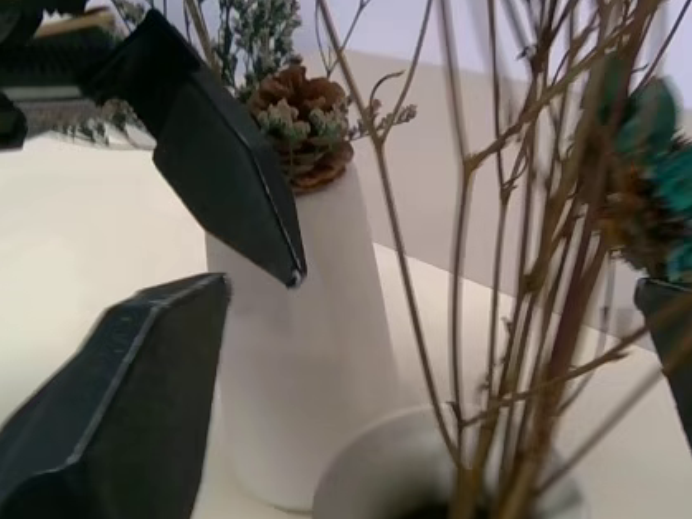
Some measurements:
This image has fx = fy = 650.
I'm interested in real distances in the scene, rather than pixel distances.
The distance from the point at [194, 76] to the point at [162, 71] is 0.9 centimetres.
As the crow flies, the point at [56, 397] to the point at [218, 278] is 3.7 centimetres.
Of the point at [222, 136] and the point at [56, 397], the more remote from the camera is the point at [222, 136].
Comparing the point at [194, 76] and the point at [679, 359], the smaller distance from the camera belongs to the point at [679, 359].
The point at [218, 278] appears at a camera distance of 10.0 centimetres.
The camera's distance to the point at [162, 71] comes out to 15.0 centimetres.
